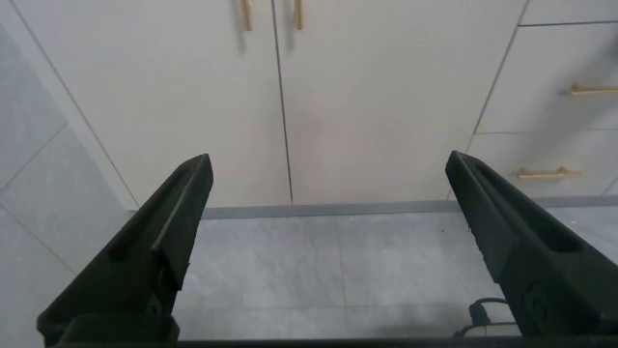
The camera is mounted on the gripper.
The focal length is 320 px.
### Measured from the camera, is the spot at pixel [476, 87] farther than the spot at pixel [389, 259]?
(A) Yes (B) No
B

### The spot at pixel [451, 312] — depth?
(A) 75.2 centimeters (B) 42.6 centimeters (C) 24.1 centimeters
A

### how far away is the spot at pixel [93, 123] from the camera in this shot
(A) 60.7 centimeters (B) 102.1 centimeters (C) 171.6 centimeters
A

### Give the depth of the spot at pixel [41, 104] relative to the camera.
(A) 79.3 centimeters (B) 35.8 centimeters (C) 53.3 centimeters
C

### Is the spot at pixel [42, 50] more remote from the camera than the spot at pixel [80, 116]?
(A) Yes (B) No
B

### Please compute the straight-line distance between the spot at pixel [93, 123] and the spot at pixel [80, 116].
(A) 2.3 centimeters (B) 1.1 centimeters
A

